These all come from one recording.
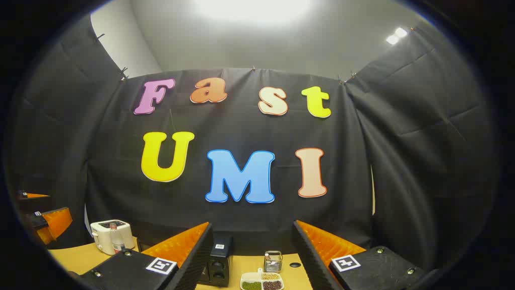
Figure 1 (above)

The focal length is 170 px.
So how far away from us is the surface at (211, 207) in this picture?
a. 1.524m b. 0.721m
b
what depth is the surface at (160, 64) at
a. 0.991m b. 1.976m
b
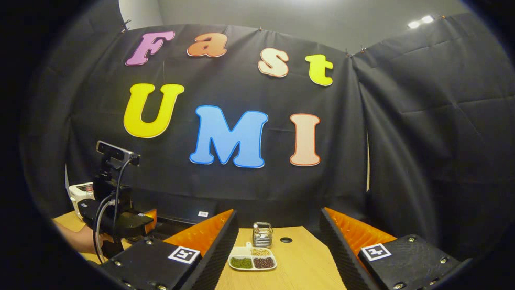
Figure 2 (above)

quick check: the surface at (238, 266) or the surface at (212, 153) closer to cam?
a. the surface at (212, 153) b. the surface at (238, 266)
b
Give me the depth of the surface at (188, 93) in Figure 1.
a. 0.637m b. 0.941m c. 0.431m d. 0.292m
b
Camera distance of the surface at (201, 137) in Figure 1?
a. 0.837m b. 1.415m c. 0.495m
a
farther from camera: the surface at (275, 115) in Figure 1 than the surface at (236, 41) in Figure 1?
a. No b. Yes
a
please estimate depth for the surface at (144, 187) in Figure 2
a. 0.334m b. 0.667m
b
